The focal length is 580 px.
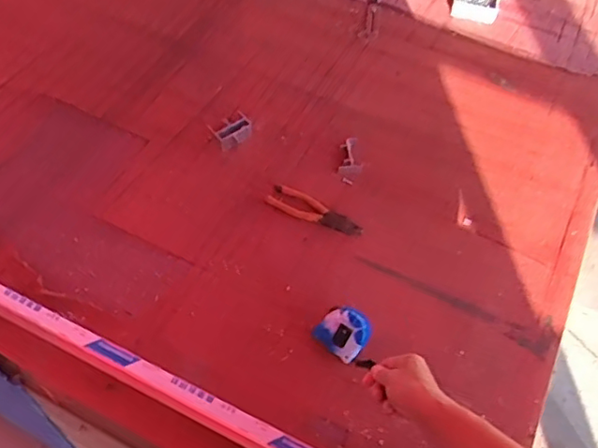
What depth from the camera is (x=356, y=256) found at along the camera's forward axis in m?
0.95

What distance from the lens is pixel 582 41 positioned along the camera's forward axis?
1134 mm

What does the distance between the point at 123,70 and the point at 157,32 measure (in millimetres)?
167

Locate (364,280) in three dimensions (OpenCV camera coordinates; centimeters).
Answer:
(10.3, 8.9, 91.5)

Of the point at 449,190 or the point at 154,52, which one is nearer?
the point at 449,190

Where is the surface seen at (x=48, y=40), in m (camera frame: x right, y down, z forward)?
(-0.505, -0.369, 1.171)

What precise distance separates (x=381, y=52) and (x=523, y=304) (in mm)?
599

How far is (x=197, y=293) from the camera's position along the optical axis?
90.3 centimetres

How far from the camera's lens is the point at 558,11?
115.9cm

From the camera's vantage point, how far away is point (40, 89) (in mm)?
1156

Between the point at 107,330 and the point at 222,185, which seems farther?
the point at 222,185

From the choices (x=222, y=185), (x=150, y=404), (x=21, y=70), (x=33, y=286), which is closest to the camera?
(x=150, y=404)

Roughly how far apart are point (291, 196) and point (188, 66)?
0.40 meters

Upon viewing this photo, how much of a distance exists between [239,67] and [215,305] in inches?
21.78

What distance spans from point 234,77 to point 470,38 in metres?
0.49

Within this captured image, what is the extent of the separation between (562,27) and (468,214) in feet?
1.54

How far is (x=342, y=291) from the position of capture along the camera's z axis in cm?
89.8

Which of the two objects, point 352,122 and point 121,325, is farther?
point 352,122

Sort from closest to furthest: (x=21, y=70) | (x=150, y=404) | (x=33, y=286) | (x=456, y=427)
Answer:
(x=456, y=427) → (x=150, y=404) → (x=33, y=286) → (x=21, y=70)

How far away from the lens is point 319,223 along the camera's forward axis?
0.98 meters

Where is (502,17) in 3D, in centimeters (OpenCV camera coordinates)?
(41.5, -42.0, 118.2)

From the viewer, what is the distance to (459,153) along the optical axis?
1039 millimetres

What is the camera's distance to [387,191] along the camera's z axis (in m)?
1.02
